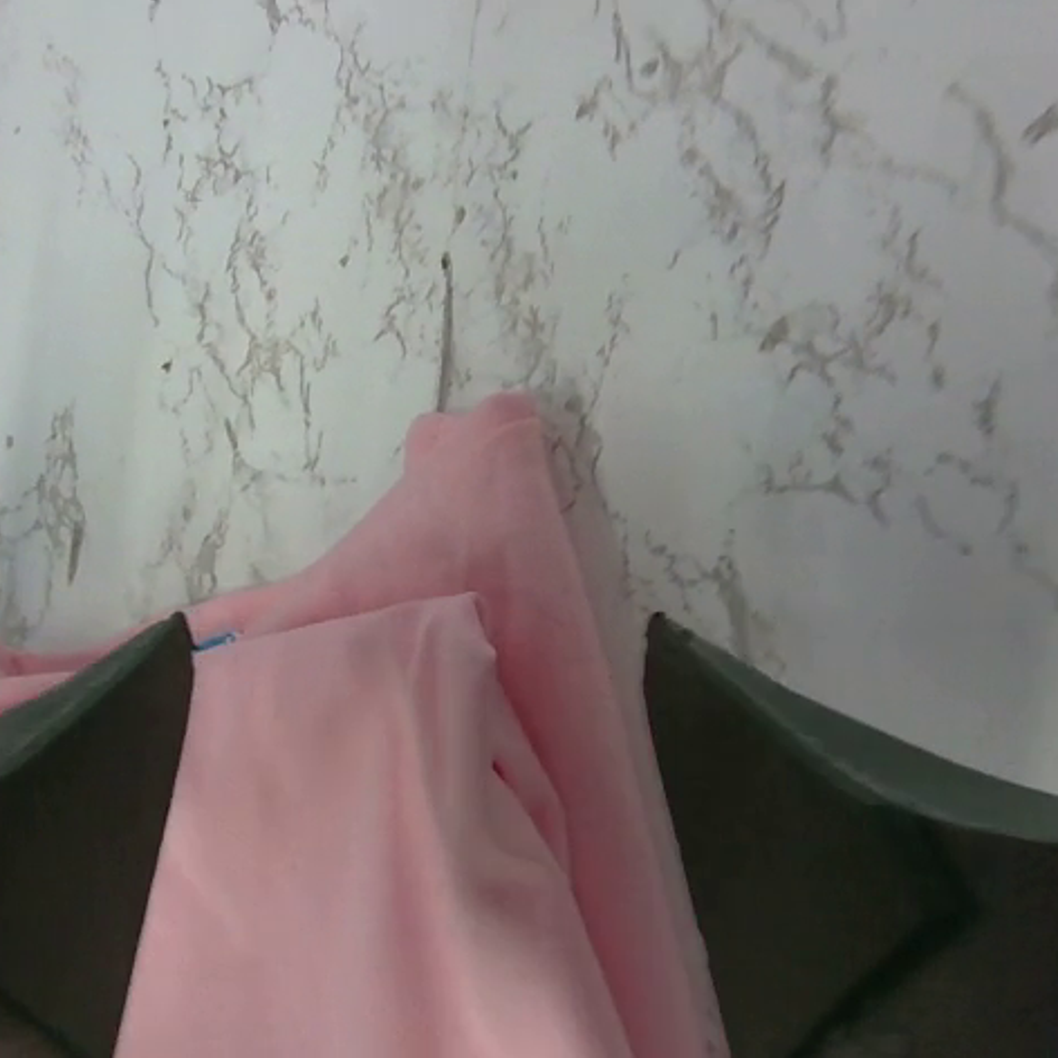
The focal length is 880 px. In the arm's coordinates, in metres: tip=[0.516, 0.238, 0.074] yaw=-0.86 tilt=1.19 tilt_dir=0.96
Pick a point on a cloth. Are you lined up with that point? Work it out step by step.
Cloth: at (411, 866)
Spot straight below the gripper: (460, 651)
Error right in the picture ≈ -0.012 m
Error up in the picture ≈ -0.038 m
Picture right, in the arm's axes = (cos(yaw), sin(yaw)) = (cos(-0.86), sin(-0.86)) = (0.652, -0.758)
Picture up, in the arm's axes = (-sin(yaw), cos(yaw)) = (0.758, 0.652)
Move = error right · picture right + error up · picture up = -0.012 · (0.652, -0.758) + (-0.038) · (0.758, 0.652) = (-0.037, -0.016) m
Goal = tip + move = (0.516, 0.238) + (-0.037, -0.016) = (0.479, 0.222) m
Distance to move = √((-0.037)² + (-0.016)²) = 0.040 m
Lined up (within 0.02 m)? 0.040 ≥ 0.02, so no
